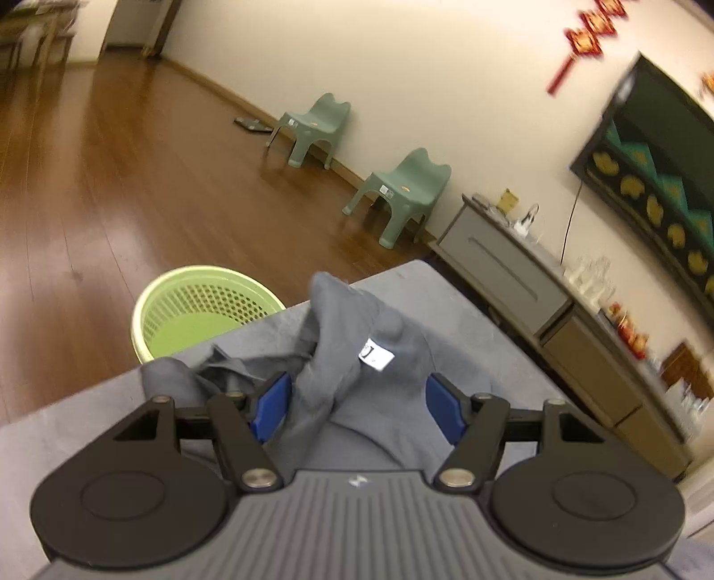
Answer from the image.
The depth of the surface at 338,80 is 6.1 feet.
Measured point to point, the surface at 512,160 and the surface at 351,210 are 2.9 feet apart.
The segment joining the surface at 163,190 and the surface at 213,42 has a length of 8.5 feet.
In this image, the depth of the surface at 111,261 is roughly 2.7 feet.
